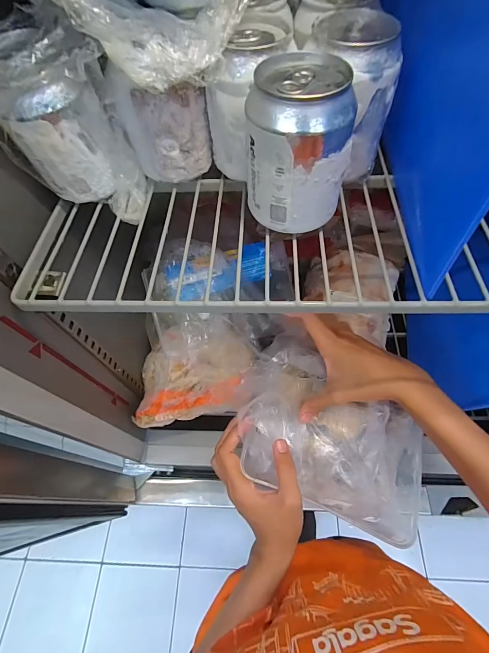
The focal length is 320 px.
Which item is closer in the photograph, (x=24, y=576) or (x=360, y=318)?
(x=360, y=318)

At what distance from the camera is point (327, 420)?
0.371m

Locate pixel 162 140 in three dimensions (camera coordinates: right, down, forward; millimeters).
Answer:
(-61, -137, 238)

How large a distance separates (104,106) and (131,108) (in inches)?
0.73

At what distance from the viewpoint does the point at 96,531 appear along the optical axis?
1253 mm

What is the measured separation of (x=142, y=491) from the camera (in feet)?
1.677

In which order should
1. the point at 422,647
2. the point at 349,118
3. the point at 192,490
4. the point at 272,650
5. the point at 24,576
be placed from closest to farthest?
1. the point at 349,118
2. the point at 422,647
3. the point at 272,650
4. the point at 192,490
5. the point at 24,576

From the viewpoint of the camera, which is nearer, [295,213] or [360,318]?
[295,213]

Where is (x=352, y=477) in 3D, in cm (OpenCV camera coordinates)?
(12.2, 17.1, 35.9)

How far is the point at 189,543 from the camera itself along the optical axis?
123.0 centimetres

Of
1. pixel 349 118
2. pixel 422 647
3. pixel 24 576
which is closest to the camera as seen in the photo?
pixel 349 118

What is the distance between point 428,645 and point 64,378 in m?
0.349

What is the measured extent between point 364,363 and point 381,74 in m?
0.239

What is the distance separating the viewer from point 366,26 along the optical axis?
0.199 meters

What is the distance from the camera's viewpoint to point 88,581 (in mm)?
1189

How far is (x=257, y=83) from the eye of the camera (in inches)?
6.89

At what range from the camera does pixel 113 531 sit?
1.257 m

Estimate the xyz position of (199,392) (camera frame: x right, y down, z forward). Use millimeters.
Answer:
(-58, 85, 416)

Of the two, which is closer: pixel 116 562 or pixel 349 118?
pixel 349 118

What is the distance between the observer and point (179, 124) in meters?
0.231

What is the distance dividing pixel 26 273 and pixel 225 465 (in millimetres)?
260

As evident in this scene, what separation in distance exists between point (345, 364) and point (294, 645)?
0.751 ft

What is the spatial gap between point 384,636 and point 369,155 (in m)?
0.347
